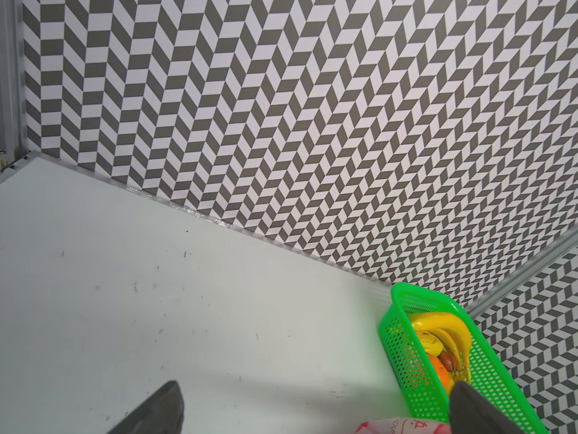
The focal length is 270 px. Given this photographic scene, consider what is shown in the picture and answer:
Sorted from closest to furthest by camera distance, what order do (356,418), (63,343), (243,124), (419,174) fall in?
(63,343)
(356,418)
(243,124)
(419,174)

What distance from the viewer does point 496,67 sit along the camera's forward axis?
1.512 feet

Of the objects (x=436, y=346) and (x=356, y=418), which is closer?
(x=356, y=418)

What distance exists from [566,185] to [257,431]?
80.8 centimetres

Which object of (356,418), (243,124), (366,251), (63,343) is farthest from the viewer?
(366,251)

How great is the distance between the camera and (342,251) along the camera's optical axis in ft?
2.180

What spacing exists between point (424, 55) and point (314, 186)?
0.281 metres

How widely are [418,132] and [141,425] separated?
22.49 inches

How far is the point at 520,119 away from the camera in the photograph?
1.670ft

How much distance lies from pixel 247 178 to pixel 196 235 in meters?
0.143

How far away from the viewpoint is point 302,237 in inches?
25.05

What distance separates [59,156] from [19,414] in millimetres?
401

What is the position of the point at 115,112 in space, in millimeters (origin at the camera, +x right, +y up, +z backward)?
(-285, 157, -483)

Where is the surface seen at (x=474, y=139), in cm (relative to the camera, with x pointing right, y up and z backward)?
(37.3, 14.4, -52.8)

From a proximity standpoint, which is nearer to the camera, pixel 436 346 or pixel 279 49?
pixel 279 49

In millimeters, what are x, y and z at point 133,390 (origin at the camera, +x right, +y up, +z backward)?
(-170, -179, -294)

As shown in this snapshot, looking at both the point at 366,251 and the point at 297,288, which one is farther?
the point at 366,251

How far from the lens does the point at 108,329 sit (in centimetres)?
32.9

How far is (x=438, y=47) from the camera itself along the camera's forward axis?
0.445 metres

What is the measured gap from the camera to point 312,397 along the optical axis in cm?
38.2

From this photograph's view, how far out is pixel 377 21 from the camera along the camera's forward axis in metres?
0.427

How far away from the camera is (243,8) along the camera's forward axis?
416mm

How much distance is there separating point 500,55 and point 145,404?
62.6cm
